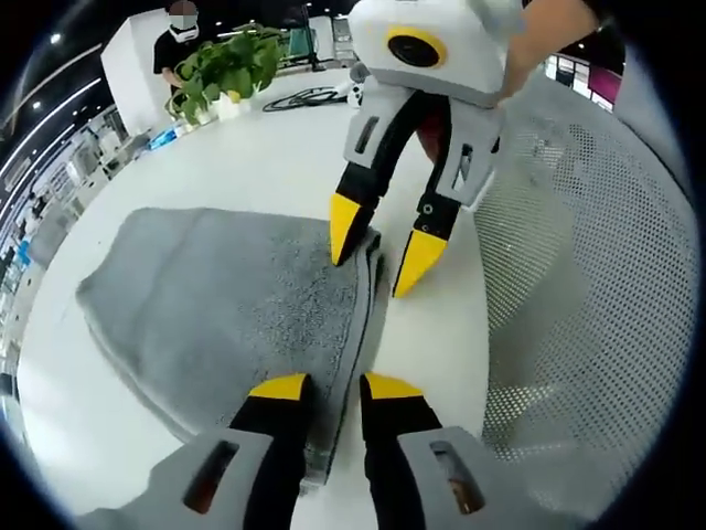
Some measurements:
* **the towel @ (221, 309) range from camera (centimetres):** 14.6
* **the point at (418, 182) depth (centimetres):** 23.2
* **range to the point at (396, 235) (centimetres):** 18.8
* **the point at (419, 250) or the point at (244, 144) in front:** point at (419, 250)
